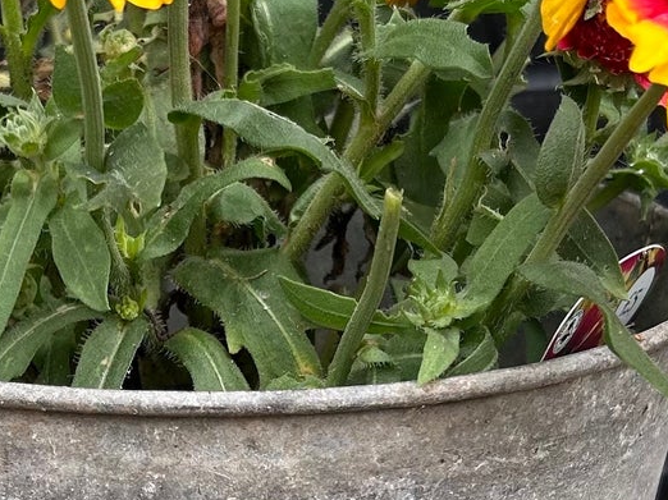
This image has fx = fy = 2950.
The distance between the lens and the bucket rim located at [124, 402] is 0.594m.
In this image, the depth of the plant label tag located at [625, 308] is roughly 0.649m.
